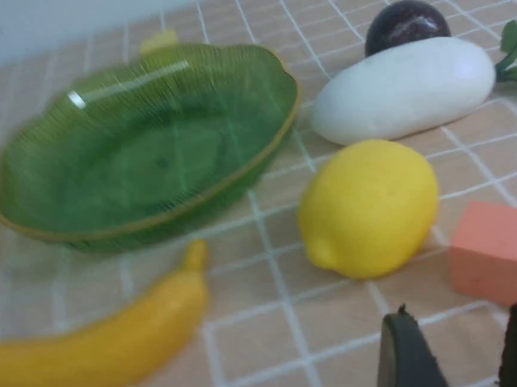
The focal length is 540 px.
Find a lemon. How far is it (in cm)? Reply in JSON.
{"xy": [370, 208], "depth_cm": 25.8}
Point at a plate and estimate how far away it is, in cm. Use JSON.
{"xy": [143, 148], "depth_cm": 47.0}
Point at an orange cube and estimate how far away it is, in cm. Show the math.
Location: (498, 252)
Endpoints: (489, 300), (507, 206)
Apparent span = √((507 − 489)² + (300 − 206)²) = 96 px
Physical span ≈ 4.6 cm
Distance from the camera = focal length × physical span / apparent span = 540 × 4.6 / 96 = 25.9 cm
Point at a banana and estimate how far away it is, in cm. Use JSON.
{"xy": [78, 350], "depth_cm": 28.0}
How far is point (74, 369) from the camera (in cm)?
27.9
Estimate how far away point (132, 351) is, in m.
0.279
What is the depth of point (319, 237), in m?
0.272
